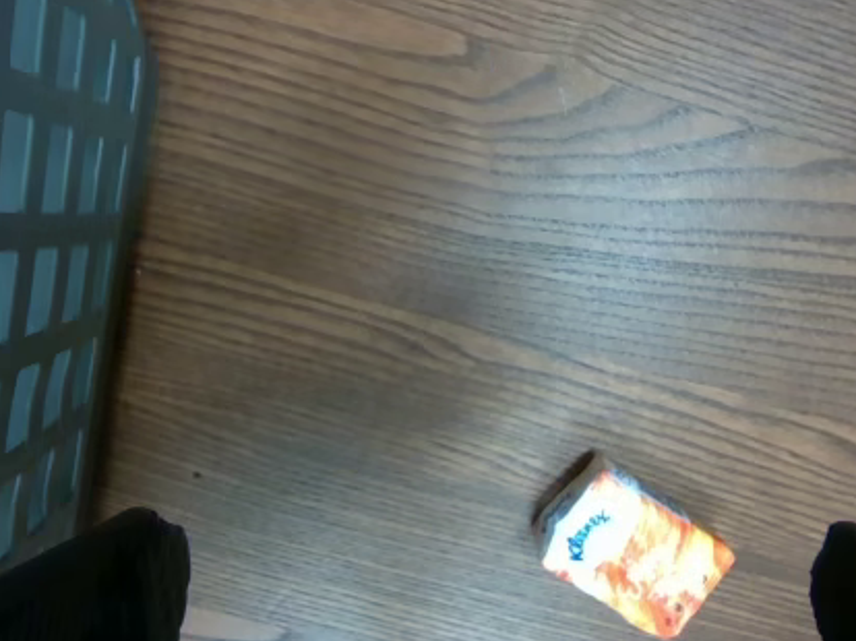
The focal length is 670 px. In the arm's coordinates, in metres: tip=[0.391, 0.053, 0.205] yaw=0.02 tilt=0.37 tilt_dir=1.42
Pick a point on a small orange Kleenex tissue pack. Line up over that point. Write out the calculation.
Small orange Kleenex tissue pack: pixel (625, 548)
Going straight down, the gripper lands at: (461, 347)
Error right in the image ≈ 0.071 m
Error up in the image ≈ -0.085 m
Image right, in the arm's axes = (cos(yaw), sin(yaw)) = (cos(0.02), sin(0.02)) = (1.000, 0.020)
Image up, in the arm's axes = (-sin(yaw), cos(yaw)) = (-0.020, 1.000)
Move = error right · image right + error up · image up = 0.071 · (1.000, 0.020) + (-0.085) · (-0.020, 1.000) = (0.073, -0.084) m
Goal = tip + move = (0.391, 0.053) + (0.073, -0.084) = (0.464, -0.031) m
Distance to move = √(0.073² + (-0.084)²) = 0.111 m
Lined up already (within 0.02 m)? 0.111 ≥ 0.02, so no
